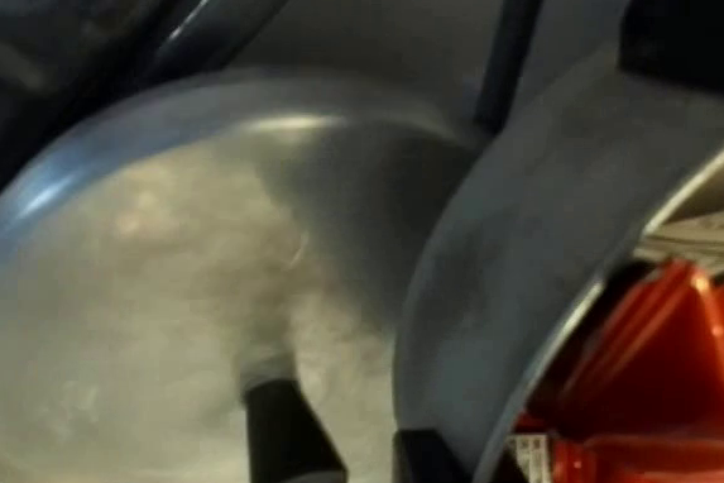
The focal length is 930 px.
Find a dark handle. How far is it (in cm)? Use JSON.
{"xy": [295, 463], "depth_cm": 20.3}
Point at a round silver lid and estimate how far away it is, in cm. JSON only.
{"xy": [182, 267], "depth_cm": 19.5}
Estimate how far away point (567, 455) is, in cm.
15.5
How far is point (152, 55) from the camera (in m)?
0.20
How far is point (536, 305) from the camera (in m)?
0.14
